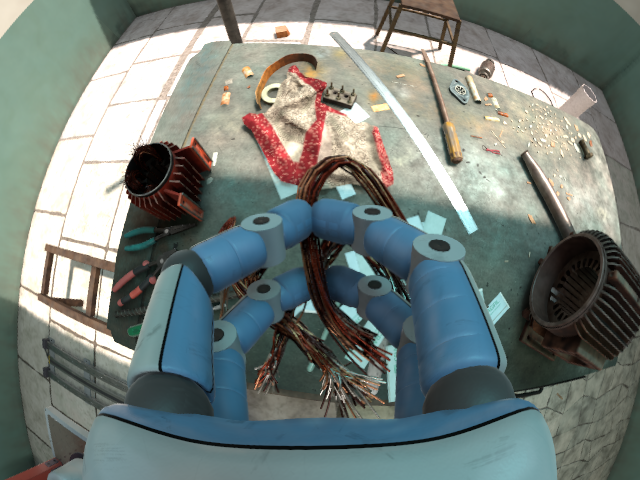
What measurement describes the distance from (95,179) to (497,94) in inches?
84.06

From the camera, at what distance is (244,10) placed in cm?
170.1

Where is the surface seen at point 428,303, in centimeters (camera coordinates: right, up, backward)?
(2.6, -1.5, -6.2)

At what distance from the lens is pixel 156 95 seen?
1.504 meters

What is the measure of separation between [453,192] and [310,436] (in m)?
0.532

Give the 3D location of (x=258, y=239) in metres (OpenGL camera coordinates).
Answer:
(-0.022, 0.000, -0.095)

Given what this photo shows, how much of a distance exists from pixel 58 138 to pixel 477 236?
9.364 ft

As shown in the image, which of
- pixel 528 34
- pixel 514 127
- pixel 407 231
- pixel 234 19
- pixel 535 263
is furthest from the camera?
pixel 528 34

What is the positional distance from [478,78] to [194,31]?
2258 mm

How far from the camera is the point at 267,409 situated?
1.113 meters

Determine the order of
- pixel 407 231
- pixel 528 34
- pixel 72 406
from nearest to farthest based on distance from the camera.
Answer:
pixel 407 231, pixel 72 406, pixel 528 34

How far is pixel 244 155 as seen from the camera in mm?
499

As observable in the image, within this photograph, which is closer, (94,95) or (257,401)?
(257,401)

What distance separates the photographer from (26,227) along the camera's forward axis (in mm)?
1281

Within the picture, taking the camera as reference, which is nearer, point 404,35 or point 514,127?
point 514,127

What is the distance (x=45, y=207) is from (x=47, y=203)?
0.120 ft

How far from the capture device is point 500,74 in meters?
1.549

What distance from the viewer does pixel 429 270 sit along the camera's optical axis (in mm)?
71

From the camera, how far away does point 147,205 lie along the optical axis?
1.261 ft

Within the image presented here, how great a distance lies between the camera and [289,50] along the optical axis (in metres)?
0.563

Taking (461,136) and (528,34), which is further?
(528,34)

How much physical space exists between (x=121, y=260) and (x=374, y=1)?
8.606ft

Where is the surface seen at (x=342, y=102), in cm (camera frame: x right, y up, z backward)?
(4.5, 27.7, -50.6)
